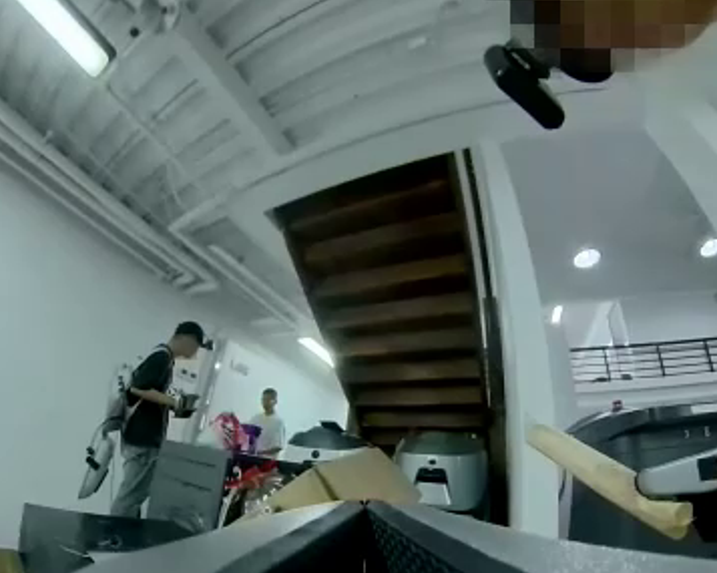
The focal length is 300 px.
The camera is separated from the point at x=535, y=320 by 88cm.
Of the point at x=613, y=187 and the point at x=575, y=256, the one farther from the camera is the point at x=575, y=256.
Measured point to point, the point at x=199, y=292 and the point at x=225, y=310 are 38cm apart.
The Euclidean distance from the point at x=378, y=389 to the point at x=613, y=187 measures 430cm.
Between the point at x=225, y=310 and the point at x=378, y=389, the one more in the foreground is the point at x=378, y=389.
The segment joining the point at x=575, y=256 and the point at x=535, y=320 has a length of 535cm.
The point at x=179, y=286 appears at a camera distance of 275cm.
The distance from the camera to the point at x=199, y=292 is 301cm.
